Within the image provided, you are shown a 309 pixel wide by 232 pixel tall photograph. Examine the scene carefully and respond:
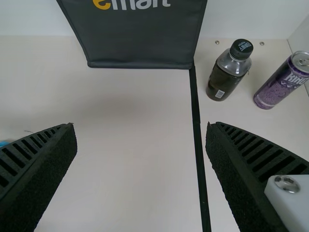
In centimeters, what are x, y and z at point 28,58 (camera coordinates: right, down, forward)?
(-37.0, -16.9, 55.1)

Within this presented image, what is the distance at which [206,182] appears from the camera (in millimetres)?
413

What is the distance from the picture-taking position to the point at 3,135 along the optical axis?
450 mm

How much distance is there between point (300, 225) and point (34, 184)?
0.090 metres

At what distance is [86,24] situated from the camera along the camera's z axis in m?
0.420

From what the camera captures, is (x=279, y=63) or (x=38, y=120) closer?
(x=38, y=120)

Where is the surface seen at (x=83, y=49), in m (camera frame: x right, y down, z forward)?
(-0.184, -0.173, 0.489)

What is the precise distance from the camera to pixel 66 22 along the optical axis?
1.810 feet

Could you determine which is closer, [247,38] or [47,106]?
[47,106]

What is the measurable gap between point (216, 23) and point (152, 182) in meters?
0.479

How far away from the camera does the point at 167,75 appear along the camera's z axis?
1.746ft

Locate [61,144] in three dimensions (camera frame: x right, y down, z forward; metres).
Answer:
(-0.047, 0.015, 0.095)

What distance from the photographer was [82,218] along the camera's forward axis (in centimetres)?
38.0

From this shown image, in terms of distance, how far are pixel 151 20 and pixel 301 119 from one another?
0.450m

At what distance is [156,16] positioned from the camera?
402 mm

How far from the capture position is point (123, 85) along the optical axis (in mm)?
516

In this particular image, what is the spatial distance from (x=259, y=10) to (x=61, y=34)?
1.929ft

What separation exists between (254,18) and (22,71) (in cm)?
68.0

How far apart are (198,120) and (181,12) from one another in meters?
0.249

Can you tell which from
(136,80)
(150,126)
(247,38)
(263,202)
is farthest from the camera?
(247,38)

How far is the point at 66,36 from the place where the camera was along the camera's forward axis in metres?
0.590

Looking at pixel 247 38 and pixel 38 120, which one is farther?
pixel 247 38

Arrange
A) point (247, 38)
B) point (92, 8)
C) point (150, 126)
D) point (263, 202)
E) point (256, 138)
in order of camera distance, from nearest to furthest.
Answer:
point (263, 202) < point (256, 138) < point (92, 8) < point (150, 126) < point (247, 38)
